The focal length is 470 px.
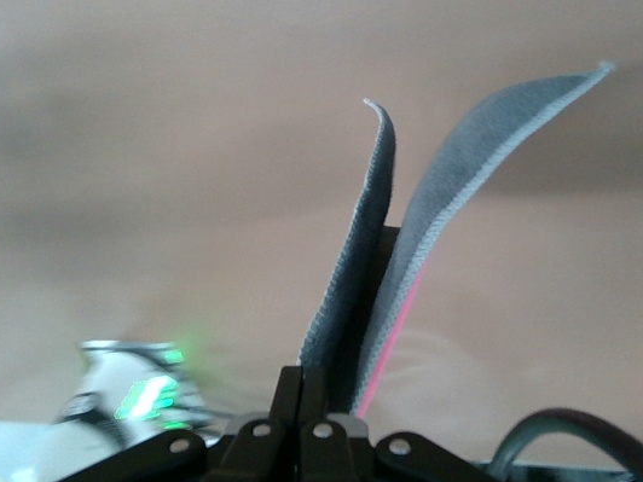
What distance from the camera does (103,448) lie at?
0.749 meters

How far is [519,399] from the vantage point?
715 mm

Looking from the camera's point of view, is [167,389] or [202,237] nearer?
[202,237]

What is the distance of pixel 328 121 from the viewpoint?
541mm

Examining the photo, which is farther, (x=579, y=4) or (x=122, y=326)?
(x=122, y=326)

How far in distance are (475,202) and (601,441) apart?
0.465m

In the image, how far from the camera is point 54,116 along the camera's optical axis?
634mm

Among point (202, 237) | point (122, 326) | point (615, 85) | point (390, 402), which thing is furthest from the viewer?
point (122, 326)

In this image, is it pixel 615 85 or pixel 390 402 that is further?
pixel 390 402

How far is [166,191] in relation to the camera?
65.8 centimetres

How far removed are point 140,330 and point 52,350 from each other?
24.7cm

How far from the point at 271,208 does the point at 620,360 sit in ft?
1.705

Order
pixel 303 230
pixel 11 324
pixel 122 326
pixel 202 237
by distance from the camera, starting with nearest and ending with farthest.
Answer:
pixel 303 230
pixel 202 237
pixel 122 326
pixel 11 324

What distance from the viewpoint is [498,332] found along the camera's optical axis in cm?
65.3

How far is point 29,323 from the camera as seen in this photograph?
922mm

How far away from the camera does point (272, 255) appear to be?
0.677 meters

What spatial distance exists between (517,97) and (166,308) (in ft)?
2.379

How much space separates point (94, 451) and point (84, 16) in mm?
623

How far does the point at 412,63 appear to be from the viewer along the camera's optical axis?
0.481 metres

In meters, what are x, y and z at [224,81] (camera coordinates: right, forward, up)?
(-0.114, 0.546, 0.188)

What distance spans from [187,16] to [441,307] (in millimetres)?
487

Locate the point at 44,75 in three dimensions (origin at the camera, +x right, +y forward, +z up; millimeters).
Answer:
(-356, 601, 213)

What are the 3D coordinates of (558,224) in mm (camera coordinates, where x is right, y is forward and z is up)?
(280, 538, 20)
